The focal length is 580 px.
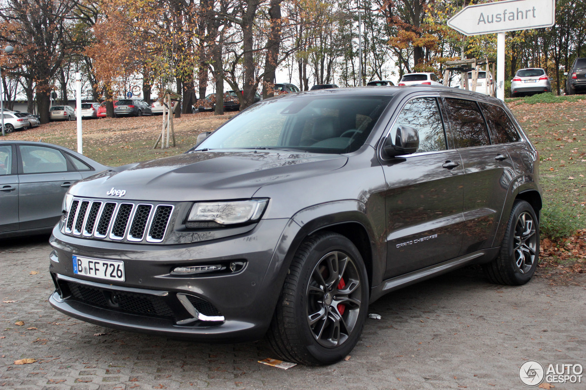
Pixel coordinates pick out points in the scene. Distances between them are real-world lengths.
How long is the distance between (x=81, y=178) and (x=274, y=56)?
2019cm

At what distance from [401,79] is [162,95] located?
17.1 m

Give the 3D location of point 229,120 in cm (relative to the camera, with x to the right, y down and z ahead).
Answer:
(-60, -71, 544)

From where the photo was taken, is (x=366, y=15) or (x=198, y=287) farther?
(x=366, y=15)

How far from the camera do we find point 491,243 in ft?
16.8

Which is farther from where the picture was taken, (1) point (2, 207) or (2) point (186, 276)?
(1) point (2, 207)

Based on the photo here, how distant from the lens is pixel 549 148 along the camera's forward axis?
14141 millimetres

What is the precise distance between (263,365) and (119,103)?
46.9 metres

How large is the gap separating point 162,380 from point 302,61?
51.5 metres

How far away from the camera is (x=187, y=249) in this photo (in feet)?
10.3

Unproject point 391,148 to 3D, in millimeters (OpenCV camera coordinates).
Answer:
(696, -329, 4066)

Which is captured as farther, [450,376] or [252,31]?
[252,31]

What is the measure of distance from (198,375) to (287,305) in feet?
2.39

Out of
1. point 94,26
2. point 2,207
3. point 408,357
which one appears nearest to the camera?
point 408,357

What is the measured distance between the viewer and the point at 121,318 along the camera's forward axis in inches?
133

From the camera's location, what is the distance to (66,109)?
49438 mm

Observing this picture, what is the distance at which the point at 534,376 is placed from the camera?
11.4 ft

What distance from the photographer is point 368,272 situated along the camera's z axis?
3979 millimetres

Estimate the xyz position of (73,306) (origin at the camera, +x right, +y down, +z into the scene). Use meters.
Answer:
(-1.39, 0.71, 3.65)

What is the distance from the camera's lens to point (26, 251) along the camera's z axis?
7.45 metres

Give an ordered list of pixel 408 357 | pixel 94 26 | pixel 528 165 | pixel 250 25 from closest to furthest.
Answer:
pixel 408 357 < pixel 528 165 < pixel 250 25 < pixel 94 26

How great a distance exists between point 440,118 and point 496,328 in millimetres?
1737

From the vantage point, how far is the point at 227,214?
3188mm
